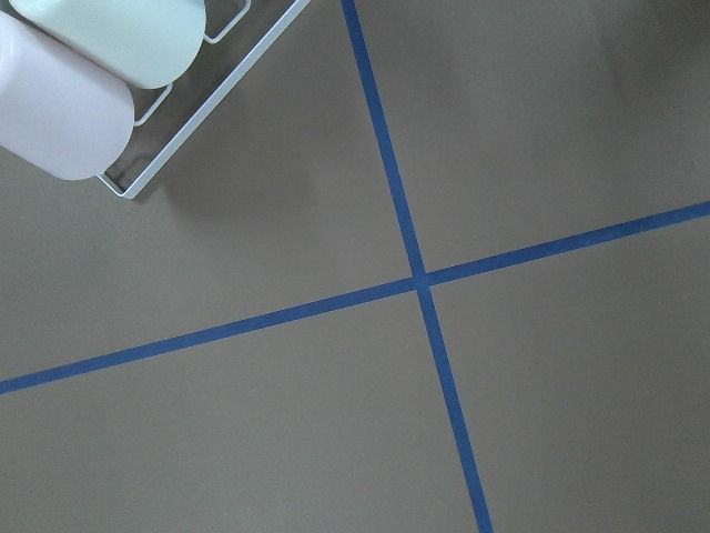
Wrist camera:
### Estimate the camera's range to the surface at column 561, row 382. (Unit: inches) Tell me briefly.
14.6 inches.

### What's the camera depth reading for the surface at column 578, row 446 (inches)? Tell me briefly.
Somewhere near 14.5 inches.

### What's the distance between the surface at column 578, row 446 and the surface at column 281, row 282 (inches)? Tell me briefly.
Approximately 9.8 inches.

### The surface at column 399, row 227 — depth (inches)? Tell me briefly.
Somewhere near 15.2 inches.

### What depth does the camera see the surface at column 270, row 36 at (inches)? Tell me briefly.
Roughly 15.4 inches from the viewpoint.

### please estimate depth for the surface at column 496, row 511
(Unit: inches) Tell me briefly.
14.8 inches.

